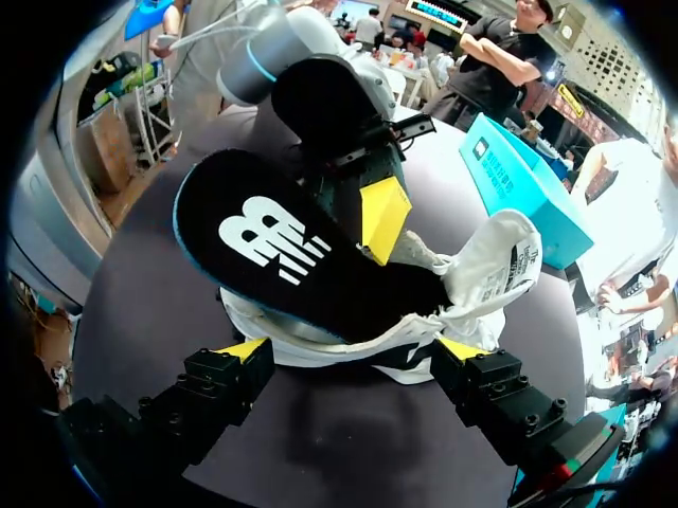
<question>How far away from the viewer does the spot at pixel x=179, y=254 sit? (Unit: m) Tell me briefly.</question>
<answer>The range from the camera to the spot at pixel x=179, y=254 is 0.206 meters.</answer>
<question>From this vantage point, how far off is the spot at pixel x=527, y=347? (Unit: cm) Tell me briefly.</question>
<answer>From the viewpoint of this photo, the spot at pixel x=527, y=347 is 26.0 centimeters away.</answer>
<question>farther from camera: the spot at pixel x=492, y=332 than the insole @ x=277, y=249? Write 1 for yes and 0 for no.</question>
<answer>1</answer>
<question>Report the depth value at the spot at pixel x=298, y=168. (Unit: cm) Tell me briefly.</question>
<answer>From where the picture was taken, the spot at pixel x=298, y=168 is about 32.6 centimeters away.</answer>
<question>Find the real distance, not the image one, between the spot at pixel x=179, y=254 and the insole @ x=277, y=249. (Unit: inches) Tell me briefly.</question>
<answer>The straight-line distance between the spot at pixel x=179, y=254 and the insole @ x=277, y=249 is 8.7 inches.</answer>
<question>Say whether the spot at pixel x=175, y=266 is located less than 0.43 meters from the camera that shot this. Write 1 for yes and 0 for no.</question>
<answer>1</answer>
